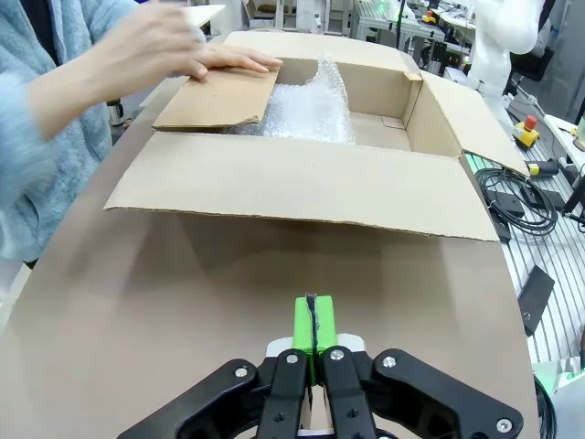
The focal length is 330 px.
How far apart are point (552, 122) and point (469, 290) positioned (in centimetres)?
99.0

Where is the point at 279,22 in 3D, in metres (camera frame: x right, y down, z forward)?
(-0.137, -2.436, 3.501)

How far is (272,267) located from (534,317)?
1.530 ft

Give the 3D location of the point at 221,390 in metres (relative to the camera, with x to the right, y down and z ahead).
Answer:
(-0.021, 0.052, 0.092)

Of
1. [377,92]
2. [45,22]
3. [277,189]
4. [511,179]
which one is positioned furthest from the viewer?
[511,179]

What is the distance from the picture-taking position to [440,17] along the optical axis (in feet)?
6.538

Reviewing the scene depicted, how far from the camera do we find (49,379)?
241 mm

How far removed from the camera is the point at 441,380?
0.281 feet

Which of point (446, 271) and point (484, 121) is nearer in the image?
point (446, 271)

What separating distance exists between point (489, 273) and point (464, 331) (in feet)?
0.310

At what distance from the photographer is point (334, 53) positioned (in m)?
0.526

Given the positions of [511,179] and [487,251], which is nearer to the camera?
[487,251]

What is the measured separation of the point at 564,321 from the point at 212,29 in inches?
162.59

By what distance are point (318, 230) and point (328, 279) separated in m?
0.067

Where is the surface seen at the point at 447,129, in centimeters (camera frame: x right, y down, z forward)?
(19.9, -12.0, 37.7)

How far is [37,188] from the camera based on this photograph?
0.375m

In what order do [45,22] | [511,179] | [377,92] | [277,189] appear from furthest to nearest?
[511,179]
[377,92]
[45,22]
[277,189]

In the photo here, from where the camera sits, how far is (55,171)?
401mm

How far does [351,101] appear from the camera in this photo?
1.820 feet

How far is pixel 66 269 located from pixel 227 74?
33.9 centimetres

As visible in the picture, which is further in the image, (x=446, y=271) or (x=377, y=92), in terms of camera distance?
(x=377, y=92)

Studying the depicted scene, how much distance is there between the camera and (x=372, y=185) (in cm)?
28.3

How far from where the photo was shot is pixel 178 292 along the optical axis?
32.4 centimetres
